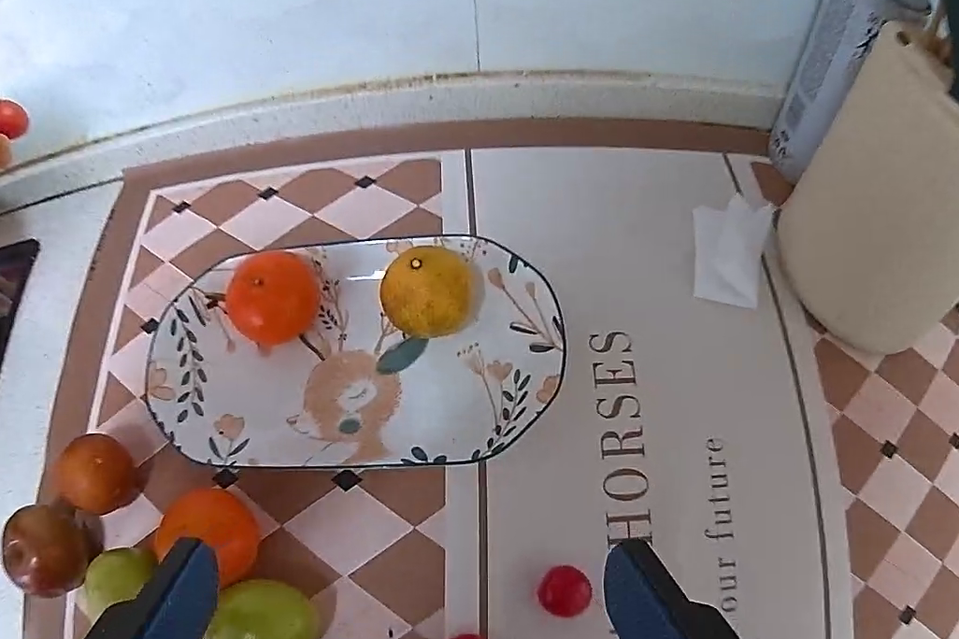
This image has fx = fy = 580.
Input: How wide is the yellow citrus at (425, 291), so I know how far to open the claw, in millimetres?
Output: Roughly 61 millimetres
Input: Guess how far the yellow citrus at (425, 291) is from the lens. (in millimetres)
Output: Roughly 337 millimetres
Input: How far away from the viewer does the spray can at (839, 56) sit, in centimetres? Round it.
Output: Roughly 28 centimetres
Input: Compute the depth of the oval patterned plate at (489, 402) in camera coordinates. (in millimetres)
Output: Roughly 359 millimetres
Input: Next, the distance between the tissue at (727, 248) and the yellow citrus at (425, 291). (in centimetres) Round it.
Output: Roughly 23 centimetres
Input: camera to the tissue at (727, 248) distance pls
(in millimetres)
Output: Roughly 364 millimetres
